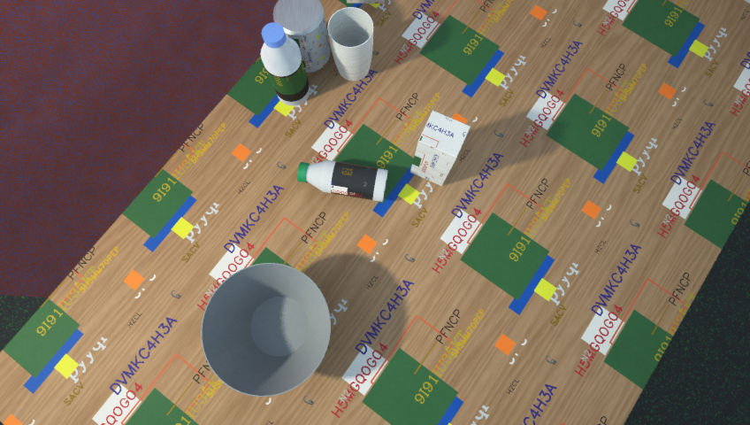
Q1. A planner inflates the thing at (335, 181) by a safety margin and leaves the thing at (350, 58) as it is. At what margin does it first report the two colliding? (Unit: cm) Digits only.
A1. 14.8

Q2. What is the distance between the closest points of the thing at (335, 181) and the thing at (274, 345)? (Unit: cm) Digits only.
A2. 13.7

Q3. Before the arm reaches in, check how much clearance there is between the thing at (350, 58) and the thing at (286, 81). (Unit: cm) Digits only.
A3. 4.8

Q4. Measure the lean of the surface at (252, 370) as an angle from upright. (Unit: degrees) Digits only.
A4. 26

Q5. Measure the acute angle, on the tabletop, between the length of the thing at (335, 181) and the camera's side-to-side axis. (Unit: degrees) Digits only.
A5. 10

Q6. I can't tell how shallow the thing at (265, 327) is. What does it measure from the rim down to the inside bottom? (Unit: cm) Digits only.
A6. 8.5

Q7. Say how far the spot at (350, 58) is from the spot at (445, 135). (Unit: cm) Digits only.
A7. 20.2

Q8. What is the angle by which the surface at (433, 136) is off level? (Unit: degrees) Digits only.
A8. 0

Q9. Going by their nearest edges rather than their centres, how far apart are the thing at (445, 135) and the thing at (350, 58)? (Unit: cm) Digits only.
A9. 14.8

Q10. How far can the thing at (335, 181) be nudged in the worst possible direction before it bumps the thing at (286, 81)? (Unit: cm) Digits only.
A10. 10.8

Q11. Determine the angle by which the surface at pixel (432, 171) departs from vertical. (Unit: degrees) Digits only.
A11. 0

